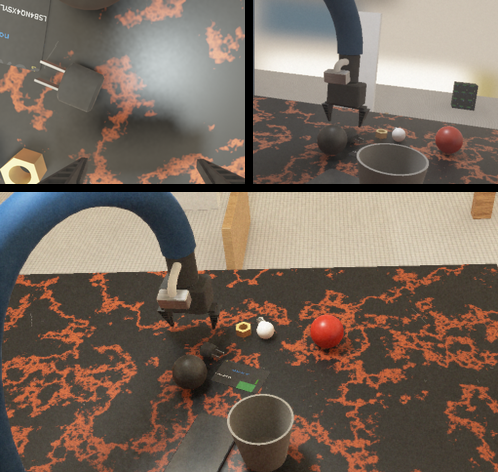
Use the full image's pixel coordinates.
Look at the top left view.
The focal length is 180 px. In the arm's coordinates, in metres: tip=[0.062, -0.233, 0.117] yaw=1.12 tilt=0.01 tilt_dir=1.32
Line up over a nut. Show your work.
Nut: pixel (27, 162)
Going straight down, the gripper lands at: (139, 147)
Gap right in the image ~ -0.081 m
Gap up in the image ~ -0.005 m
Image right, in the arm's axes = (cos(yaw), sin(yaw)) = (cos(1.12), sin(1.12)) = (0.436, 0.900)
Image up, in the arm's axes = (-sin(yaw), cos(yaw)) = (-0.900, 0.436)
Move = gap right * image right + gap up * image up = -0.081 * (0.436, 0.900) + (-0.005) * (-0.900, 0.436) = (-0.031, -0.075) m
Target = tip + move = (0.062, -0.233) + (-0.031, -0.075) = (0.031, -0.308) m
Length of the move = sqrt((-0.031)**2 + (-0.075)**2) = 0.081 m
Lined up before moving (within 0.02 m)? 0.081 >= 0.02, so no
